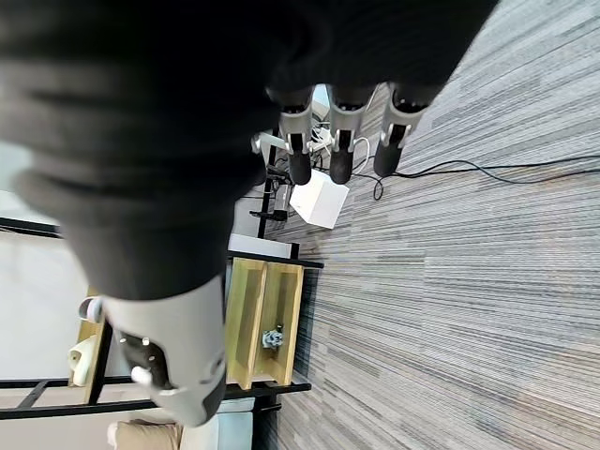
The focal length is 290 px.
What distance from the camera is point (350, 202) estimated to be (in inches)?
49.87

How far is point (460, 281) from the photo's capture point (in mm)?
764

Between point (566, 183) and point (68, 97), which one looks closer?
point (68, 97)

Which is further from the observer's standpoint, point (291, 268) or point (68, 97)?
point (291, 268)

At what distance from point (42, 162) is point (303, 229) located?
5.237 ft

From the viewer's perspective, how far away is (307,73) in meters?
0.07

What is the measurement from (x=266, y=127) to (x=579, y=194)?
2.538ft

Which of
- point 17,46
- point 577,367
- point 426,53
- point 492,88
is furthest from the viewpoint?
point 492,88

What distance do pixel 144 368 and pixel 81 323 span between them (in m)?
1.42

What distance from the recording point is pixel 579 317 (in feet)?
1.77

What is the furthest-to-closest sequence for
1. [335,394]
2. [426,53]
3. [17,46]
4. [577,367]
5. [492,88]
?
[335,394] > [492,88] > [577,367] > [426,53] > [17,46]

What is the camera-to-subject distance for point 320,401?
121.1 centimetres

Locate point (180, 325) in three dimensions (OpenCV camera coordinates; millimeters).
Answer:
(-25, 21, 70)

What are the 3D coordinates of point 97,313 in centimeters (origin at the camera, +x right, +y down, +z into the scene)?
(-64.2, 25.4, 99.8)

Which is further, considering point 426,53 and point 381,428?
point 381,428

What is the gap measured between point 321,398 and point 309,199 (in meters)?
0.84

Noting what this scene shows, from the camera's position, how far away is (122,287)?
2.41 inches

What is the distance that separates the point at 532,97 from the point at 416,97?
0.83 metres

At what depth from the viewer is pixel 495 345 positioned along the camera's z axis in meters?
0.66

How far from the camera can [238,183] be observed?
2.41 inches

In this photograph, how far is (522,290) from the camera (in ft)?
2.08

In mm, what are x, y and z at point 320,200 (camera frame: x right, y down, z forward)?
(145, -167, 1273)

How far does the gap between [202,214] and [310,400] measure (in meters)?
1.41
